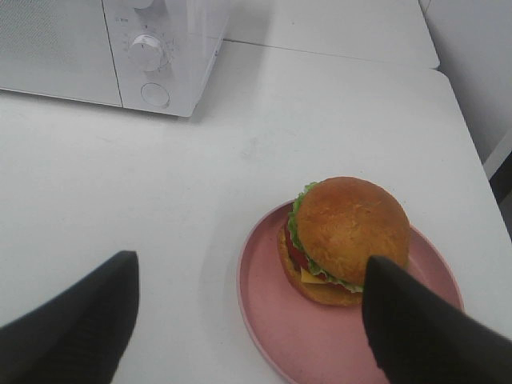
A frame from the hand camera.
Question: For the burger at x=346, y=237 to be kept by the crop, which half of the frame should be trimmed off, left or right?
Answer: Left.

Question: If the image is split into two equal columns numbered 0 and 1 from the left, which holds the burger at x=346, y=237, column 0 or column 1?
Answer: Column 1.

